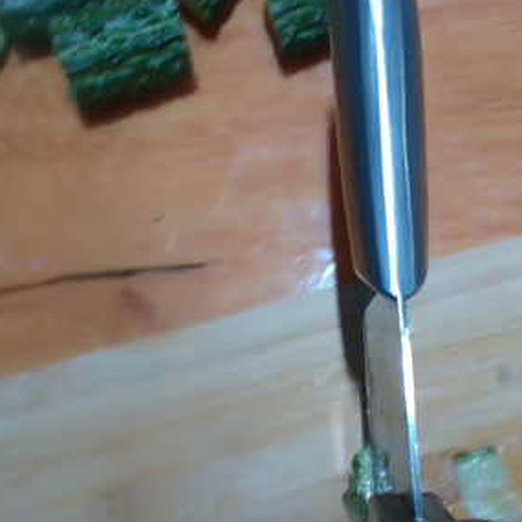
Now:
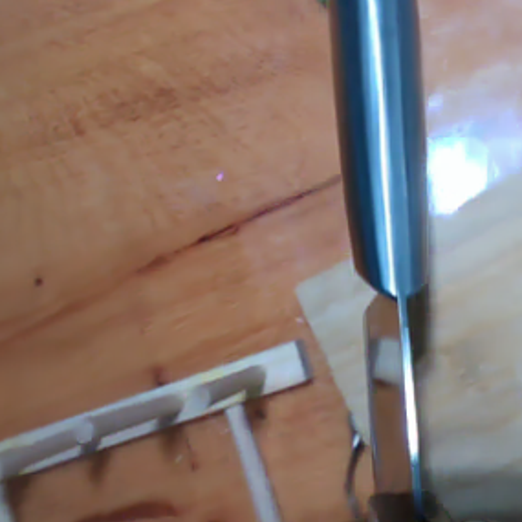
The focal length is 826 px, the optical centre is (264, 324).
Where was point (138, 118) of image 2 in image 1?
out of view
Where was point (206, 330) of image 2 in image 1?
out of view
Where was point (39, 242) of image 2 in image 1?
out of view
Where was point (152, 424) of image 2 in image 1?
out of view
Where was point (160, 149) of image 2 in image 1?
out of view
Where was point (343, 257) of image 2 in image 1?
[31, 368]
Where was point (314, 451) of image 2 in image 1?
out of view
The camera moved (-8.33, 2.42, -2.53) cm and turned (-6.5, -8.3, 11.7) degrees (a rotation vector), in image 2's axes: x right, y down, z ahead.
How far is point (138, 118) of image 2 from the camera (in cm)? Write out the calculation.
In image 1: out of view, so can't triangulate
Estimated depth ≈ 41.5 cm
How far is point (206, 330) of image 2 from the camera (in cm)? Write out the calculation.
In image 1: out of view, so can't triangulate
Estimated depth ≈ 40.7 cm
